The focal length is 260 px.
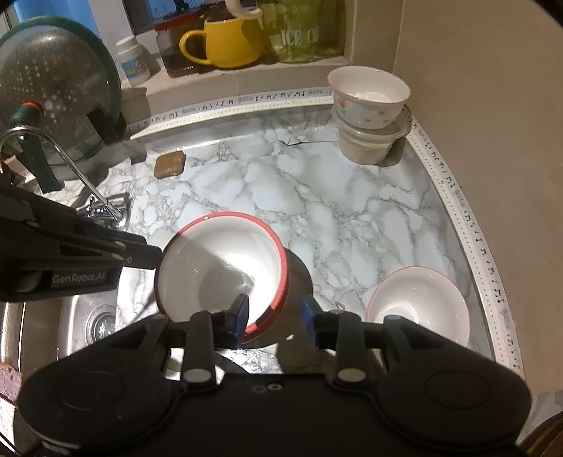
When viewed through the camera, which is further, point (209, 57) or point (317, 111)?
point (317, 111)

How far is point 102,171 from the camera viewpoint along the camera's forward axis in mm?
428

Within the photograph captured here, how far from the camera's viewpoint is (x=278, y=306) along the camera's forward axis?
20.5cm

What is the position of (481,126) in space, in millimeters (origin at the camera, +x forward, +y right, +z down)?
(195, 217, -119)

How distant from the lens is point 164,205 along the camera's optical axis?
37.1 centimetres

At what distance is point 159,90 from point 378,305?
0.430 m

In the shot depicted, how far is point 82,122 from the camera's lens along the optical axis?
323 mm

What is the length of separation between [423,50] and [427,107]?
0.279ft

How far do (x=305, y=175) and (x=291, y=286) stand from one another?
0.170m

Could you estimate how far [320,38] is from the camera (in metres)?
0.311

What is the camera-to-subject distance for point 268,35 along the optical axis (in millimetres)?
301

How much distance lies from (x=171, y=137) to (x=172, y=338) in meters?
0.413

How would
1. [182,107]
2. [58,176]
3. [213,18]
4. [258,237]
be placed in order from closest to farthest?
1. [258,237]
2. [213,18]
3. [182,107]
4. [58,176]

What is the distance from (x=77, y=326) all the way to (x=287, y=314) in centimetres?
48.5

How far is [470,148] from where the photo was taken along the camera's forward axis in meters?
0.224

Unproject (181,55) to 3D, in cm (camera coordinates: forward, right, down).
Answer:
(31.0, -14.5, -28.2)

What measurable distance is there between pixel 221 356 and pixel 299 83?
0.402m

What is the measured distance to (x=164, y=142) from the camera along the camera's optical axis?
0.414 m

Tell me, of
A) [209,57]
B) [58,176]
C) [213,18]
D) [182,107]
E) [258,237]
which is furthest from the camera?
[58,176]

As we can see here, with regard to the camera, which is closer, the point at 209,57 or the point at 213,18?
the point at 213,18

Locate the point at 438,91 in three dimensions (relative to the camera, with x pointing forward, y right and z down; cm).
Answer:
(25.0, 20.9, -19.0)

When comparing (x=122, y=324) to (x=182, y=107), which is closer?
(x=122, y=324)

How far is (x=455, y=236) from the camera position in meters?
0.262
